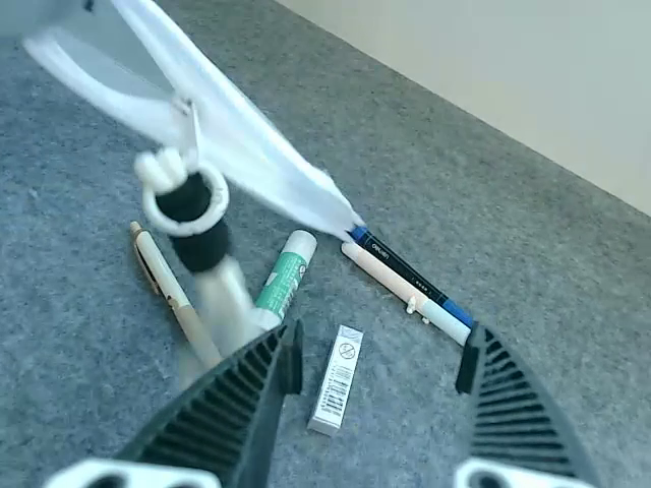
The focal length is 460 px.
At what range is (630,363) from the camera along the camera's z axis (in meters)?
0.324

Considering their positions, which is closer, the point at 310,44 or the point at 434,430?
the point at 434,430

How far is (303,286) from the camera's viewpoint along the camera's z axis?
305mm

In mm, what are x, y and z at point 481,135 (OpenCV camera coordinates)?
(150, -114, 479)

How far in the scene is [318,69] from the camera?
1.626ft

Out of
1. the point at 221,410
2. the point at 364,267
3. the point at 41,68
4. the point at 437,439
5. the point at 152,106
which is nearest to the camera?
the point at 221,410

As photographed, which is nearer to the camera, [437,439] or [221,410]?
[221,410]

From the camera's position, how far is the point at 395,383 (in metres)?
0.274

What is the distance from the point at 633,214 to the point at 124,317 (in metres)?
0.454

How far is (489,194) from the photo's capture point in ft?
1.365

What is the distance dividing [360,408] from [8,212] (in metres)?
0.250

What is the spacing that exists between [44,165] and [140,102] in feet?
0.638

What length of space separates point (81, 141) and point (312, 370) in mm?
246

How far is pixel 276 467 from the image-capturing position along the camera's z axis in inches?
9.06

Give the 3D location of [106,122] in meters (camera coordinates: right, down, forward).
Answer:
(-0.184, -0.097, 0.366)

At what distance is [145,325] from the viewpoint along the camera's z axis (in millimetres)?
262

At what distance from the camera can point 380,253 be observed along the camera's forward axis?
325mm

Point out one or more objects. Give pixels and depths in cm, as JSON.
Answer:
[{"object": "green-labelled tube", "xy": [284, 277], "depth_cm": 28.3}]
